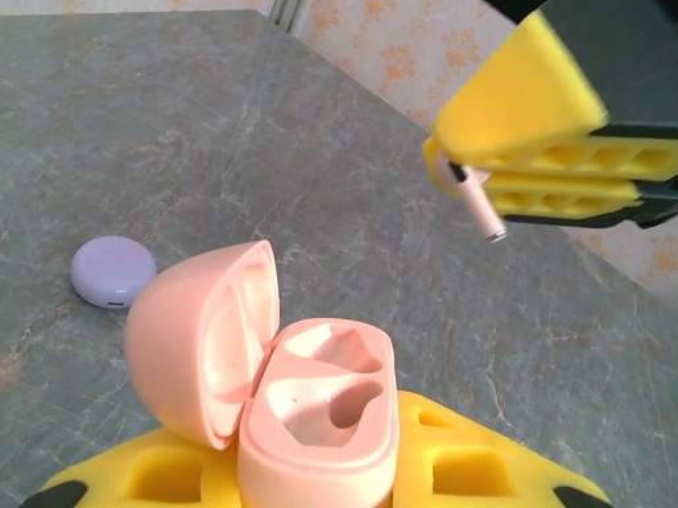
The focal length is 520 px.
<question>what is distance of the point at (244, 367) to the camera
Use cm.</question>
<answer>The point at (244, 367) sits 7.5 centimeters from the camera.</answer>
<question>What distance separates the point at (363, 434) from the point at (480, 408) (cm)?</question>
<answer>Taking depth into account, the point at (363, 434) and the point at (480, 408) are 33.2 centimeters apart.</answer>
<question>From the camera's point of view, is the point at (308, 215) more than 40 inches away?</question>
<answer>no</answer>
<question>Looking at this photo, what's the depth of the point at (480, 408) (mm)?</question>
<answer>Measured from the camera, the point at (480, 408) is 371 millimeters away.</answer>
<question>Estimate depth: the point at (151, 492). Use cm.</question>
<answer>The point at (151, 492) appears at a camera distance of 6.8 centimeters.</answer>
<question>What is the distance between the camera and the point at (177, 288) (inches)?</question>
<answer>The estimated depth of the point at (177, 288) from the camera is 2.6 inches.</answer>
